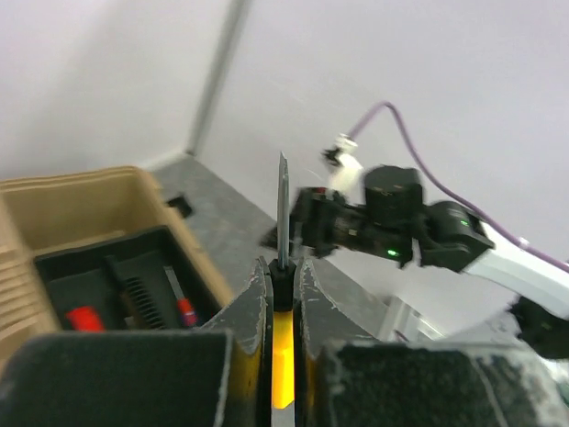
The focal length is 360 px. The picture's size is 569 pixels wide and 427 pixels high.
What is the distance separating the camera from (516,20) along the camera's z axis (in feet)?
2.03

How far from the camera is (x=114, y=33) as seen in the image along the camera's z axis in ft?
2.07

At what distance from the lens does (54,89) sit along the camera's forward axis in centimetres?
60.2

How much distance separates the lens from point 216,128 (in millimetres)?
1025

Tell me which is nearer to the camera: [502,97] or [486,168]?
[502,97]

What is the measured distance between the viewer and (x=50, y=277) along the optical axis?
0.51 meters

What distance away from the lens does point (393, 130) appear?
2.623 feet

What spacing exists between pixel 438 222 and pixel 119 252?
46.7 cm

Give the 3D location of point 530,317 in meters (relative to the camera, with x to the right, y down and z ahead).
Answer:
(0.368, 0.155, 0.524)

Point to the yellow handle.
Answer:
(283, 355)

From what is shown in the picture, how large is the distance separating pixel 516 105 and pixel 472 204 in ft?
0.72

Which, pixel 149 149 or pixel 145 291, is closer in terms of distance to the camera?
pixel 145 291

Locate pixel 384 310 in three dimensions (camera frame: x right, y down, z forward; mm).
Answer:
(263, 255, 934)

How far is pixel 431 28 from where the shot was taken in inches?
26.85

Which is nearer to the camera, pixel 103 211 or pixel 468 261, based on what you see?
pixel 468 261

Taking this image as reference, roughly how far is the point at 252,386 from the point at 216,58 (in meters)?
0.97

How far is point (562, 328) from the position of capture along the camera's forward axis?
0.49 metres

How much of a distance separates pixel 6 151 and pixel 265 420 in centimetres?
71.7
